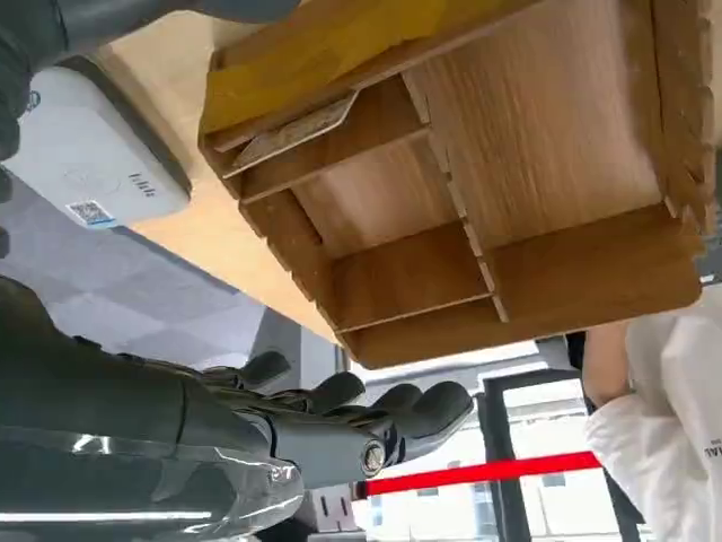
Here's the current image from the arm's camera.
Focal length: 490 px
The vector from the sensor at column 90, row 158 to the spot at column 549, row 229 has a length of 27 cm.
Going straight from the spot at column 496, row 391 to the spot at column 627, row 427 covers 276 cm.
Between the spot at column 190, row 309 and the sensor at column 90, row 158, the one lying at greater depth is the spot at column 190, row 309.
Along the camera's viewing axis, the spot at column 115, row 209 is 32 cm out.
Between the spot at column 549, row 229 and the spot at column 496, row 391, the more distant from the lens is the spot at column 496, row 391.
